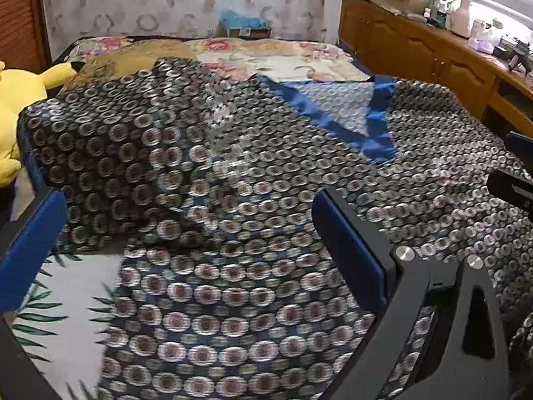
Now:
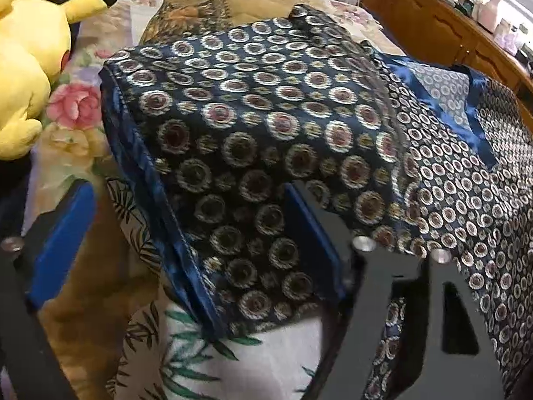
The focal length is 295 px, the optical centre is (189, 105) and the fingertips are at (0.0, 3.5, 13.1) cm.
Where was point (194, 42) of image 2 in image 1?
[80, 93]
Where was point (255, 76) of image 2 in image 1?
[98, 107]
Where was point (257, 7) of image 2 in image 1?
[133, 65]
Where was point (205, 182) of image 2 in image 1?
[51, 159]
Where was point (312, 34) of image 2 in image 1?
[158, 77]
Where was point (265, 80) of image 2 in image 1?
[100, 109]
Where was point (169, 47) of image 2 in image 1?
[64, 98]
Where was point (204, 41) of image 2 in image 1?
[86, 92]
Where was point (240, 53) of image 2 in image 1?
[104, 96]
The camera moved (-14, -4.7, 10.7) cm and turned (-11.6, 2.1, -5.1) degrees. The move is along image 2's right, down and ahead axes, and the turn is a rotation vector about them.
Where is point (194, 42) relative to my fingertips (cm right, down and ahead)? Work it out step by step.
Match in image 1: (80, 93)
Lens distortion: too large to triangulate
Depth by eye: about 18.4 cm
Right of the camera = (x - centre x) * depth / focal length = (194 - 189) * 18.4 / 295 = 0.3 cm
Down from the camera = (y - centre y) * depth / focal length = (42 - 105) * 18.4 / 295 = -3.9 cm
Offset = (right, down, depth) - fingertips = (0.3, -3.9, 18.4) - (0.0, 3.5, 13.1) = (0.3, -7.4, 5.3) cm
Between the fingers? no
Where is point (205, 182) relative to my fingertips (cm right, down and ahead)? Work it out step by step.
Match in image 1: (51, 159)
Lens distortion: too large to triangulate
Depth by eye: about 12.4 cm
Right of the camera = (x - centre x) * depth / focal length = (205 - 189) * 12.4 / 295 = 0.7 cm
Down from the camera = (y - centre y) * depth / focal length = (182 - 105) * 12.4 / 295 = 3.2 cm
Offset = (right, down, depth) - fingertips = (0.7, 3.2, 12.4) - (0.0, 3.5, 13.1) = (0.7, -0.3, -0.7) cm
Between the fingers? yes
